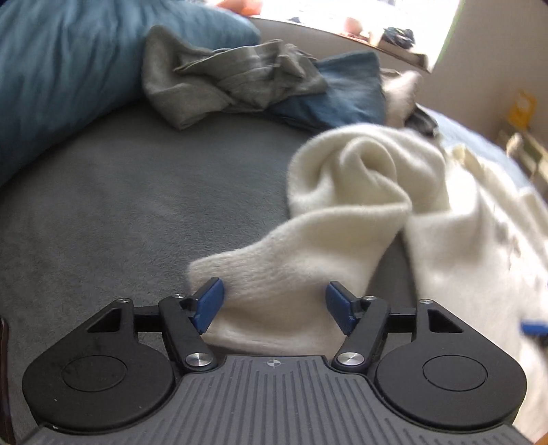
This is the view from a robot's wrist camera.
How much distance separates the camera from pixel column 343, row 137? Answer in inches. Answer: 10.2
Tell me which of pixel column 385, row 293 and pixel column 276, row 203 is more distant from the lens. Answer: pixel column 276, row 203
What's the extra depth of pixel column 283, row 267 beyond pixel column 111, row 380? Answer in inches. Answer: 4.4
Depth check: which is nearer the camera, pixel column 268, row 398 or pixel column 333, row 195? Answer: pixel column 268, row 398
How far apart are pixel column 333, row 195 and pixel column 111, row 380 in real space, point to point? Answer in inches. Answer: 8.8
